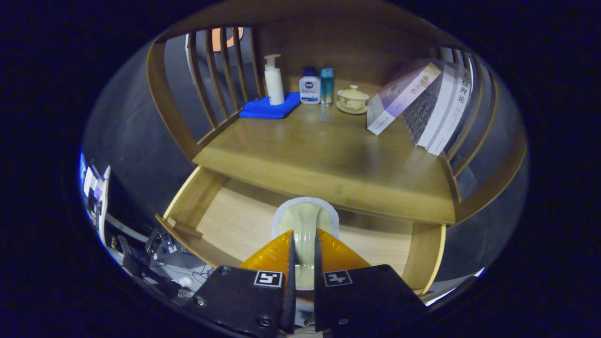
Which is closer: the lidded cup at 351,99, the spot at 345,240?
The spot at 345,240.
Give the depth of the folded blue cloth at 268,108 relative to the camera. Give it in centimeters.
Looks like 36cm.
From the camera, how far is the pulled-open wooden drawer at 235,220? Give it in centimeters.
About 30cm from the camera.
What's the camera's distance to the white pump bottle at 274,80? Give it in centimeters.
Approximately 32cm.
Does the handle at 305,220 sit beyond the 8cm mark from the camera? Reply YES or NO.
YES
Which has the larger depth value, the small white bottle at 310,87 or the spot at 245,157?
The small white bottle at 310,87, by depth.
